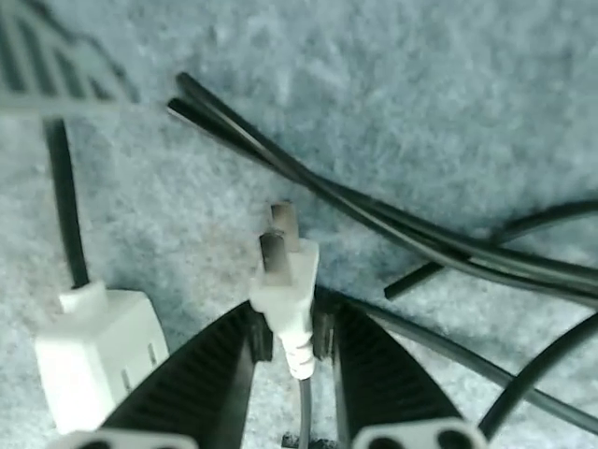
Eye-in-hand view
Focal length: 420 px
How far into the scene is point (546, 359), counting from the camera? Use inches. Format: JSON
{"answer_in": 4.0}

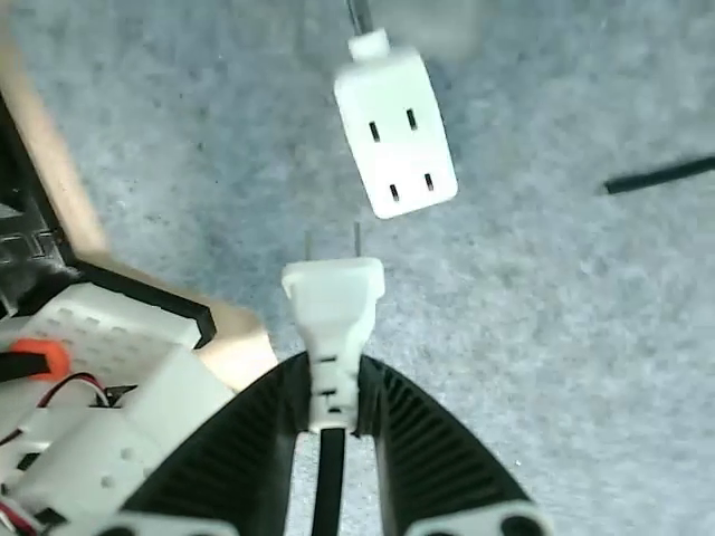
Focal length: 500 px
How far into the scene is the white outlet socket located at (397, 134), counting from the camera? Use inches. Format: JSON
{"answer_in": 6.1}

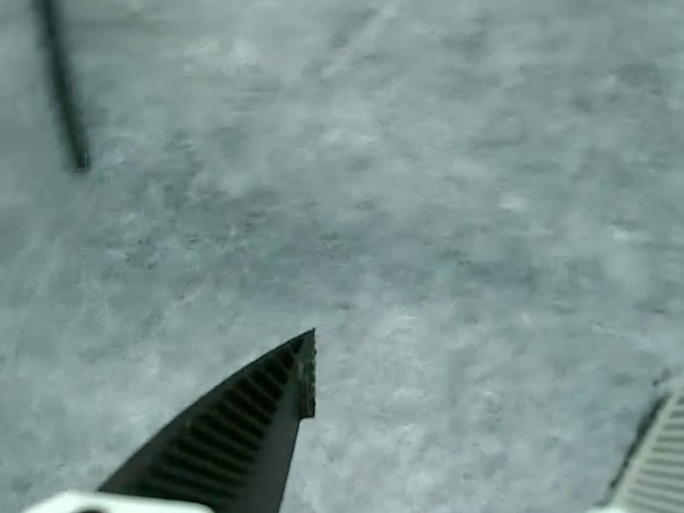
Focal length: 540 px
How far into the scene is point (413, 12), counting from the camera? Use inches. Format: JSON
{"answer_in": 5.7}

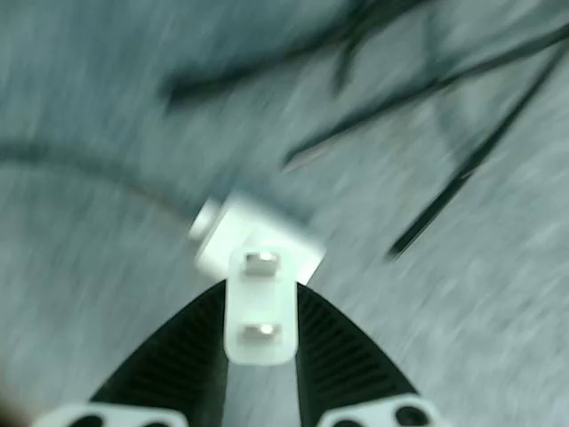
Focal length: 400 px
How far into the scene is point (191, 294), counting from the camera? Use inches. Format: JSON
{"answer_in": 7.8}

